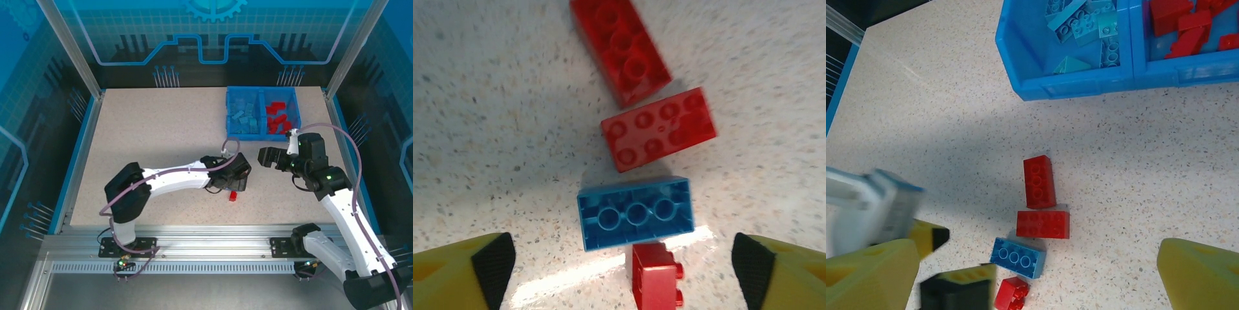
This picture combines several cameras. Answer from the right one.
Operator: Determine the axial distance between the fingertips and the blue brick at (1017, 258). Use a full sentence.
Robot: The along-axis distance from the fingertips to the blue brick at (1017, 258) works out to 0.151 meters.
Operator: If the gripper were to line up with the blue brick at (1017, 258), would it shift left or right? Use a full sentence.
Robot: Horizontally, the blue brick at (1017, 258) is offset from the gripper to the left.
